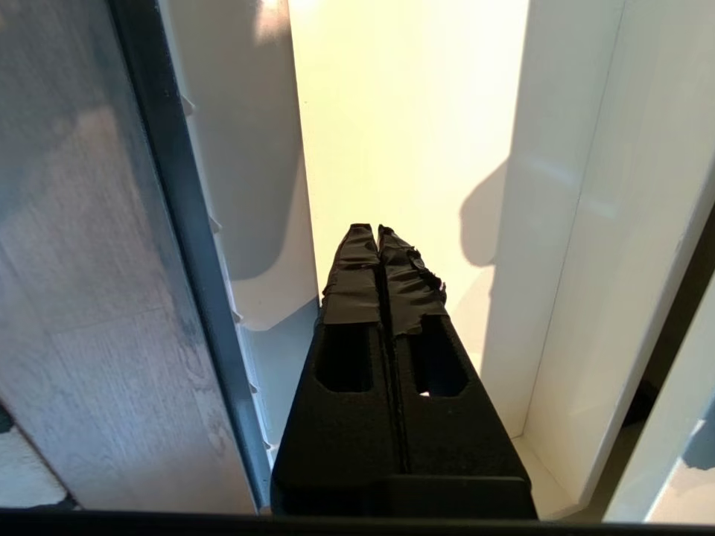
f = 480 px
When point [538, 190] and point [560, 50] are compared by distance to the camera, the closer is point [560, 50].
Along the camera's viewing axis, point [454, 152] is 24.2 cm out.
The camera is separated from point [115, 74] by 41.6 cm.
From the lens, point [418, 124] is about 22.8 cm away.
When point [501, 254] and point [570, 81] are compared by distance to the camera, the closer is point [570, 81].
